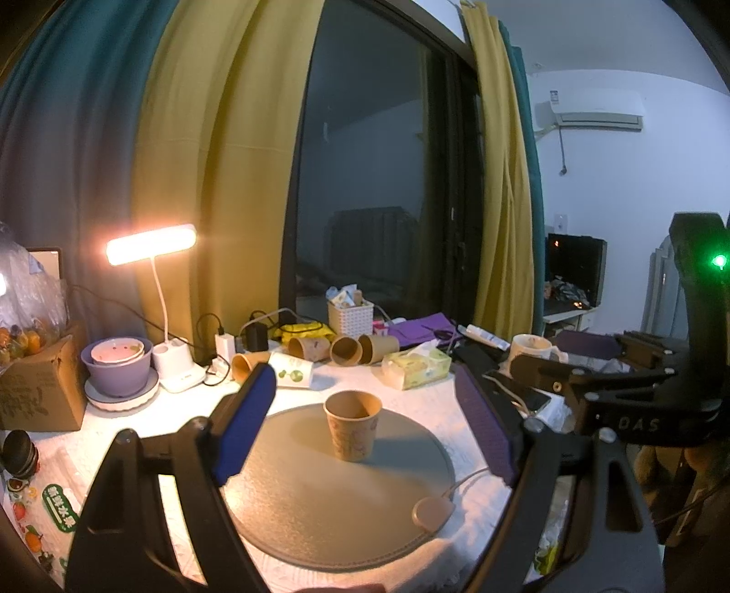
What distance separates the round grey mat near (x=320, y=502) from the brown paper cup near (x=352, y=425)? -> 105 mm.
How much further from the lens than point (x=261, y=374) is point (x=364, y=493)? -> 169 mm.
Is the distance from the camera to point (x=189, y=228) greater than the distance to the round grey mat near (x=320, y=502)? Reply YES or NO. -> YES.
